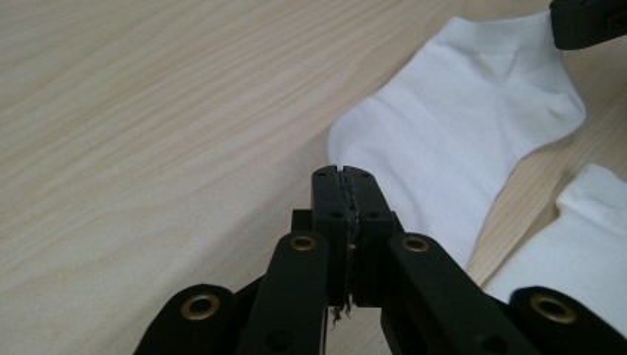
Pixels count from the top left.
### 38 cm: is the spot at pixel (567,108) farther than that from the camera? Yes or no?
No.

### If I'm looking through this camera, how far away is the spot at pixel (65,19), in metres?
0.188

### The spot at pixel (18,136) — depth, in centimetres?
15.1

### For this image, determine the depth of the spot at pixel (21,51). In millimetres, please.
174

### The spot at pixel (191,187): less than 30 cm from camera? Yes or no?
Yes.

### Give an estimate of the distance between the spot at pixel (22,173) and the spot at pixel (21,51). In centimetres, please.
7.9

